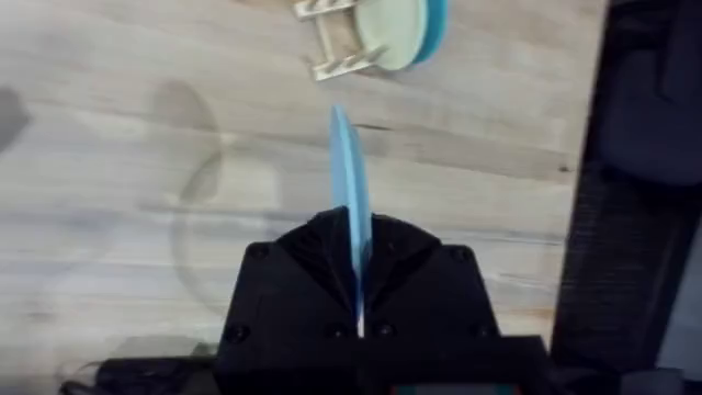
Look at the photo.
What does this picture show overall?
A black gripper holds a thin light-blue plate edge-on above a pale wooden surface, with a small rack holding other plates nearby.
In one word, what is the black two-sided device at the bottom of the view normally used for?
Gripping
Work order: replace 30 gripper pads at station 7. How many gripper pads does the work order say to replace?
The work order says to replace 30 gripper pads.
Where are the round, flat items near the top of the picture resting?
They are standing in a small cream-coloured rack on the table.
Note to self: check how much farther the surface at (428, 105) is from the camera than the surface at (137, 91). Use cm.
~11.1 cm.
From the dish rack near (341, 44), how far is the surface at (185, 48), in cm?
~16.8 cm.
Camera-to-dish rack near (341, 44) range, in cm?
~46.4 cm.
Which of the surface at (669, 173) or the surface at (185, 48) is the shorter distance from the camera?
The surface at (185, 48).
